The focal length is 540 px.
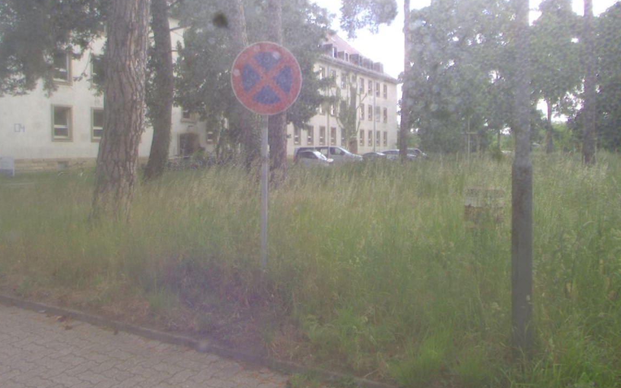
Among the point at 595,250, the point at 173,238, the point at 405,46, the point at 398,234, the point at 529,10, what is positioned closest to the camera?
the point at 529,10

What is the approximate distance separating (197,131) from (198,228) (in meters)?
40.1

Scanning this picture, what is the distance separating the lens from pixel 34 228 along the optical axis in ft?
21.3

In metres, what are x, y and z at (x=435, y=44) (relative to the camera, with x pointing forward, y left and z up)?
(47.29, -11.01, 12.76)

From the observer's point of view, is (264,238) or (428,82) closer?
(264,238)

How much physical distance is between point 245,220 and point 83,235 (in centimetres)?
184

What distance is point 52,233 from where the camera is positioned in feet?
20.5

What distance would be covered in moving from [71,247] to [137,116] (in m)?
2.09

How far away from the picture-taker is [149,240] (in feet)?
17.0

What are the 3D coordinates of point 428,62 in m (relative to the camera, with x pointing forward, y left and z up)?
(48.41, -10.65, 11.46)

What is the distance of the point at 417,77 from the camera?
4791 cm

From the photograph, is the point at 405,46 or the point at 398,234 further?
the point at 405,46

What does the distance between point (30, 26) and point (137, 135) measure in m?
3.97

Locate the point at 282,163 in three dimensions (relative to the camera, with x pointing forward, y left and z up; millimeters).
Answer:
(12666, 679, 713)

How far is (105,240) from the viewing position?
5.45m

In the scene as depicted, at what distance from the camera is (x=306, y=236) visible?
5040 millimetres

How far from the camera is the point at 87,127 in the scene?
3442 centimetres

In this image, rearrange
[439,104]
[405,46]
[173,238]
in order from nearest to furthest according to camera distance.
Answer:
[173,238]
[405,46]
[439,104]

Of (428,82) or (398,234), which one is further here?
(428,82)

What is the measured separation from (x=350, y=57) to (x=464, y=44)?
2923 centimetres

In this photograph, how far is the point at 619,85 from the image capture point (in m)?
42.8

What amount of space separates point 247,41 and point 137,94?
14.4ft

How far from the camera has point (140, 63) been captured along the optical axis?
7071mm
